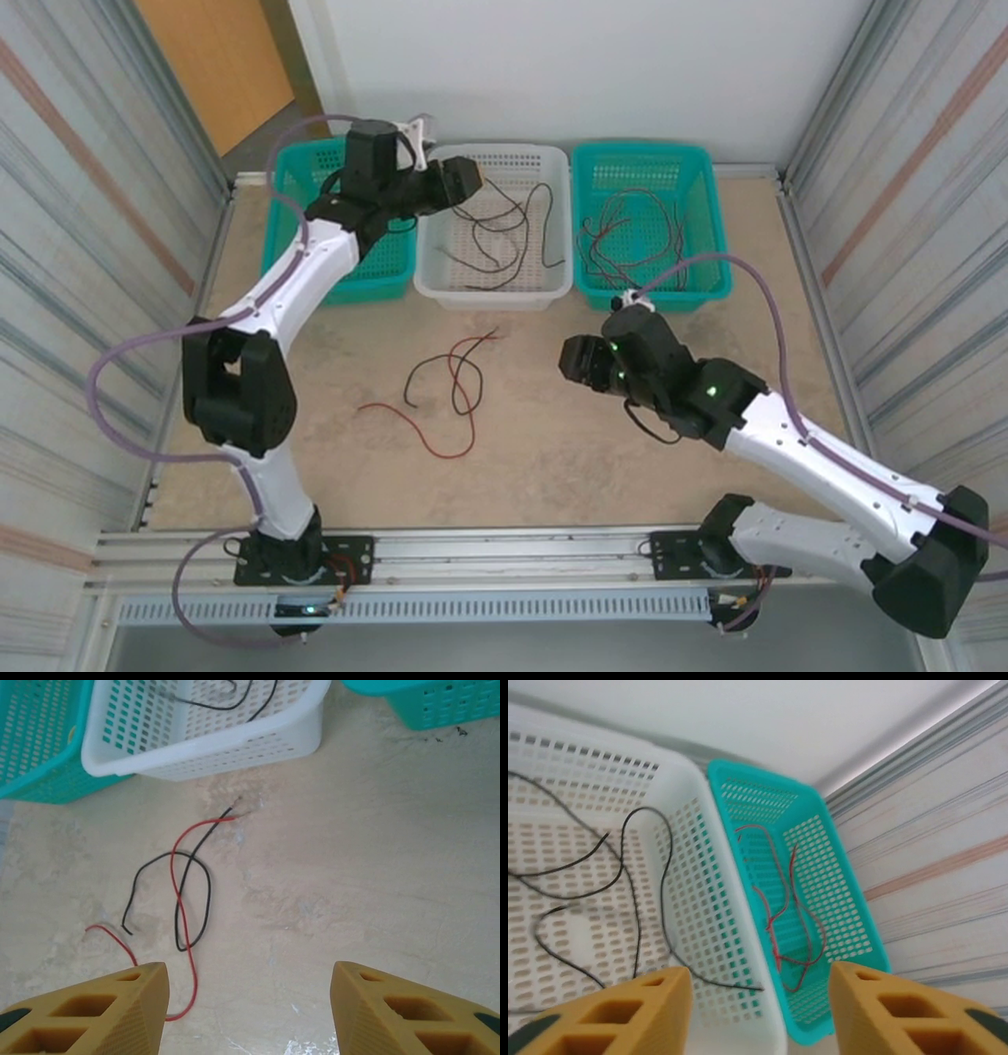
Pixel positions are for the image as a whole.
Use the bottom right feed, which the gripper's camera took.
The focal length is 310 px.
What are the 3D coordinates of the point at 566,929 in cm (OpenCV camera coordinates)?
(-17.9, 6.1, 28.8)

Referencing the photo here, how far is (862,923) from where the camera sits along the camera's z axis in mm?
496

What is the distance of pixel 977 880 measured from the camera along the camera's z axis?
1.967 ft

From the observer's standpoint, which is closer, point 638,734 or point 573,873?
point 573,873

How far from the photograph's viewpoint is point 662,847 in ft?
1.237

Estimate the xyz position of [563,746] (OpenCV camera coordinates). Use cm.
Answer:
(-17.4, -10.8, 27.5)

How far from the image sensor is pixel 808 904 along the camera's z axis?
0.550 m

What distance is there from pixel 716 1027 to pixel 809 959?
0.754 feet

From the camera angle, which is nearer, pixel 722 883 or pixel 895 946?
pixel 722 883

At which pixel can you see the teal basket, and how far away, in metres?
[852,915], 0.506 metres

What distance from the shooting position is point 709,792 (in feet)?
1.166

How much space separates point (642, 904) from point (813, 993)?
0.268 meters

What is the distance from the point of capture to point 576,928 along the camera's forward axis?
29.3 cm

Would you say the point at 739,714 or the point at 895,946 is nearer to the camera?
the point at 739,714

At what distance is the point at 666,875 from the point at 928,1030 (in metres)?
0.342

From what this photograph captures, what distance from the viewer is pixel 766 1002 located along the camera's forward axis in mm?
290

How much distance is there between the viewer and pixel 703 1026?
32.5 centimetres

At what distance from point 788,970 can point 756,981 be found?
0.601 feet
